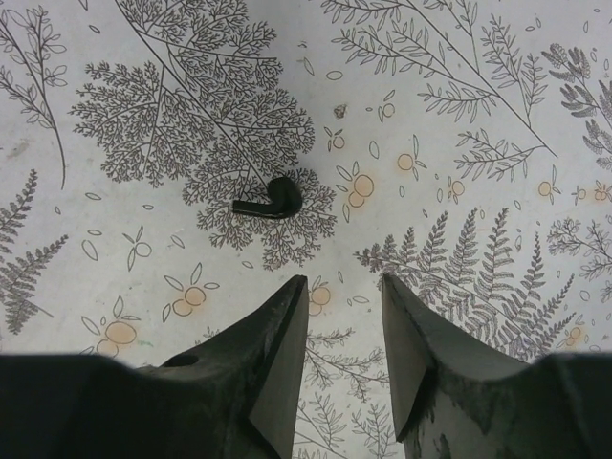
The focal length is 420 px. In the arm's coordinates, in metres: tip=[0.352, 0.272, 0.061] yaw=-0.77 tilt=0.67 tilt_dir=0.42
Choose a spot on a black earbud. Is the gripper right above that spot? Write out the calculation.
Black earbud: pixel (284, 206)
Where the gripper would land: (311, 242)
Gap right in the picture: about -0.013 m
Gap up in the picture: about 0.019 m
Picture right, in the arm's axes = (cos(yaw), sin(yaw)) = (cos(-0.77), sin(-0.77)) = (0.718, -0.696)
Picture up, in the arm's axes = (-sin(yaw), cos(yaw)) = (0.696, 0.718)
Move = gap right * picture right + gap up * picture up = -0.013 * (0.718, -0.696) + 0.019 * (0.696, 0.718) = (0.004, 0.023) m
New position = tip + move = (0.352, 0.272) + (0.004, 0.023) = (0.356, 0.295) m
Distance to move = sqrt(0.004^2 + 0.023^2) = 0.023 m
Lined up (within 0.02 m)? 0.023 >= 0.02, so no
